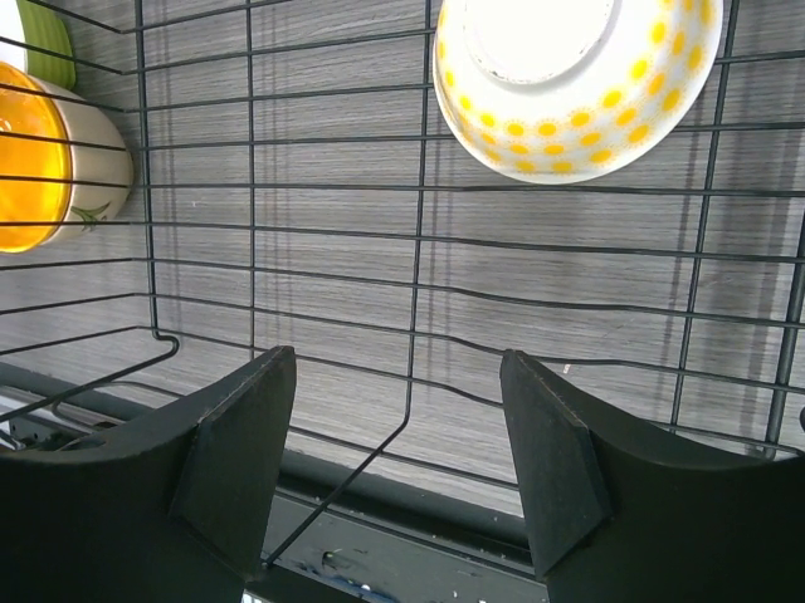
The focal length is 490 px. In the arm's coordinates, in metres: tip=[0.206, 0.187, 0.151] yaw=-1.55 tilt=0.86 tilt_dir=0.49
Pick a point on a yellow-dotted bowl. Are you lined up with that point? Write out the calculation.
Yellow-dotted bowl: at (557, 91)
Where the gripper would land, going straight down: (517, 305)
Gap right in the image ≈ 0.032 m
Gap up in the image ≈ 0.091 m
Image right, in the arm's axes = (cos(yaw), sin(yaw)) = (cos(-1.55), sin(-1.55)) = (0.021, -1.000)
Image up, in the arm's axes = (-sin(yaw), cos(yaw)) = (1.000, 0.021)
Move = gap right × image right + gap up × image up = 0.032 × (0.021, -1.000) + 0.091 × (1.000, 0.021) = (0.092, -0.030) m
Goal = tip + move = (0.206, 0.187) + (0.092, -0.030) = (0.298, 0.157) m
Length of the move = √(0.092² + (-0.030)²) = 0.097 m
Lined up (within 0.02 m)? 0.097 ≥ 0.02, so no
